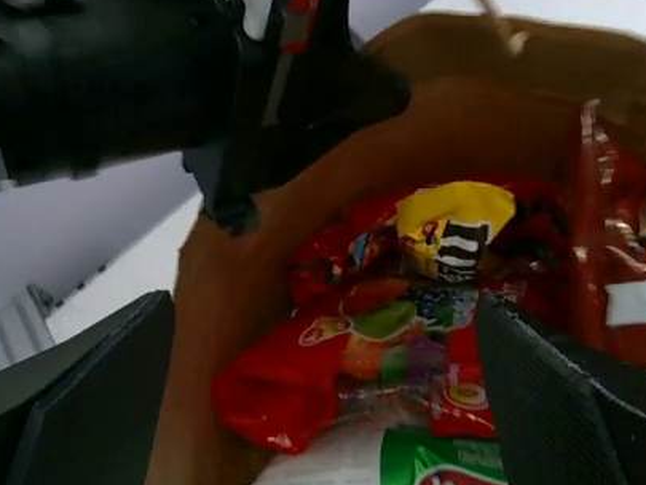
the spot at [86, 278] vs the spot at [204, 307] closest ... the spot at [204, 307]
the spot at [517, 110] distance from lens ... 27.0 centimetres
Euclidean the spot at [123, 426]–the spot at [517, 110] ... 21.8 centimetres
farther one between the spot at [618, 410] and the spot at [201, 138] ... the spot at [201, 138]
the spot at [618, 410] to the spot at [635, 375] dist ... 1.8 centimetres
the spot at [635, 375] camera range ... 9.2 centimetres
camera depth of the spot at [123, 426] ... 11.3 centimetres
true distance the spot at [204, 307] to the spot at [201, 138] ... 13.5 centimetres
